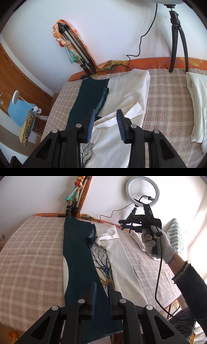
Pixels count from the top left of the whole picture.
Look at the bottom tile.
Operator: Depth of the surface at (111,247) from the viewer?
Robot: Estimated at 37.6 centimetres.
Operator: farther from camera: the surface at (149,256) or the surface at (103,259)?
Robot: The farther one is the surface at (149,256).
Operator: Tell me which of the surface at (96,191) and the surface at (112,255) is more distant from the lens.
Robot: The surface at (96,191) is farther.
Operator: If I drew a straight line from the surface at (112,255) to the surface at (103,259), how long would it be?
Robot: Somewhere around 4.9 centimetres.
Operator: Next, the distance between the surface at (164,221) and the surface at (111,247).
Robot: Roughly 79.9 centimetres in a straight line.
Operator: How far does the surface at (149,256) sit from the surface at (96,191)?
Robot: They're about 53.0 centimetres apart.
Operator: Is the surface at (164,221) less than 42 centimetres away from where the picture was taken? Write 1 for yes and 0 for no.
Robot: 0
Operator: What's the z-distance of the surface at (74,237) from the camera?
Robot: 33.0 centimetres from the camera.
